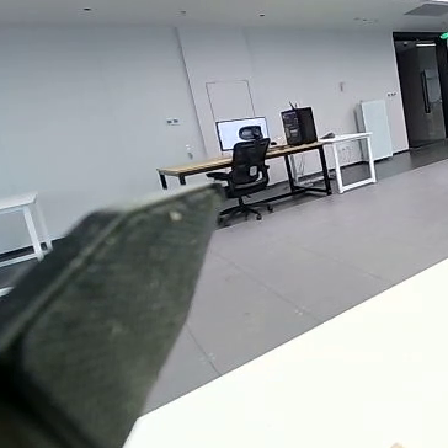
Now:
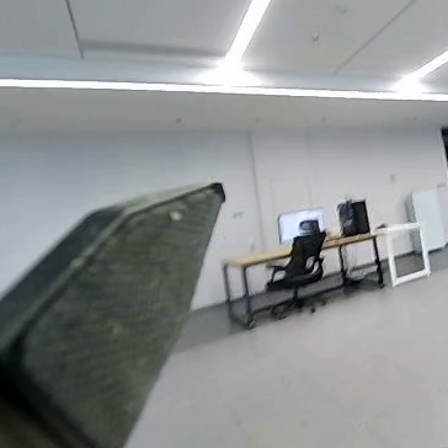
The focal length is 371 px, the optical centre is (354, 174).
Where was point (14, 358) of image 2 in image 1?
on the gripper
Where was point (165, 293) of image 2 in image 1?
on the gripper
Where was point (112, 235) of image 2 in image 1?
on the gripper
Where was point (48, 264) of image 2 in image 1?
on the gripper
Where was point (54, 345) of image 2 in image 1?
on the gripper
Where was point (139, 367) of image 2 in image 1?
on the gripper
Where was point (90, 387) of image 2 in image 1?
on the gripper
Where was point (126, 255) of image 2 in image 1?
on the gripper
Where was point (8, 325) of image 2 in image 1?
on the gripper
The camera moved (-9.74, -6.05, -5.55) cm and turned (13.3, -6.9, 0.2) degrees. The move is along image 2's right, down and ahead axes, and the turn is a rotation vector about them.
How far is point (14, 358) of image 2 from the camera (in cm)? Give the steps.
In image 1: it moves with the camera, so can't triangulate
Depth ~ 4.4 cm
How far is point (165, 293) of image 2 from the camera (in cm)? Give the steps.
In image 1: it moves with the camera, so can't triangulate
Depth ~ 6.9 cm
